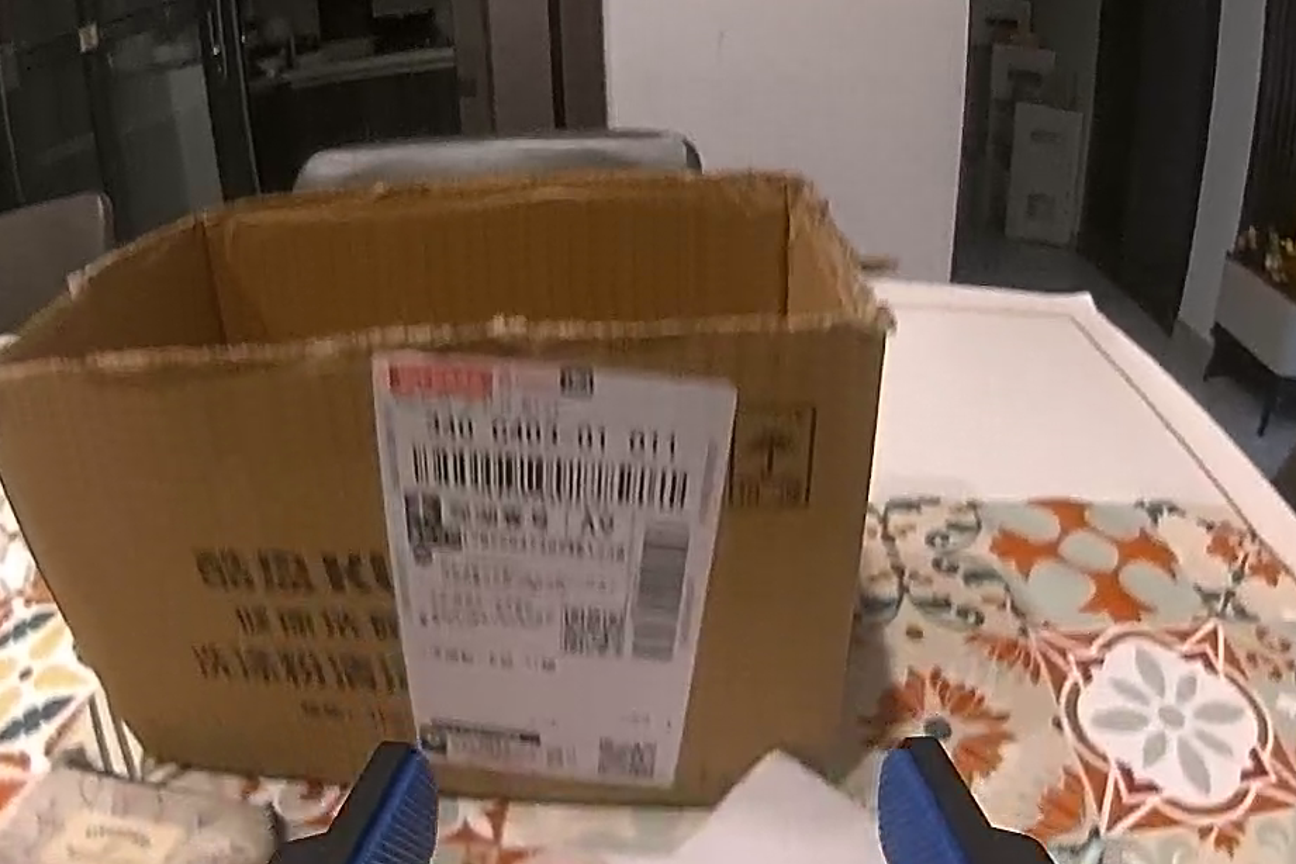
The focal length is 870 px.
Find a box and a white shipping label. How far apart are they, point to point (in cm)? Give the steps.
Box: pixel (192, 422), depth ≈ 17.4 cm
White shipping label: pixel (552, 498), depth ≈ 18.2 cm
Difference across the image ≈ 8.4 cm
Depth difference = 18.2 - 17.4 = 0.8 cm
Distance = √(difference across the image² + depth difference²) = √(8.4² + 0.8²) = 8.4 cm
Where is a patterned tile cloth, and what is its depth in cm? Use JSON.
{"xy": [1130, 683], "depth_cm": 27.9}
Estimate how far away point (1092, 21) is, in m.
2.649
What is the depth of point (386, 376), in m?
0.166
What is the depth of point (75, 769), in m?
0.240
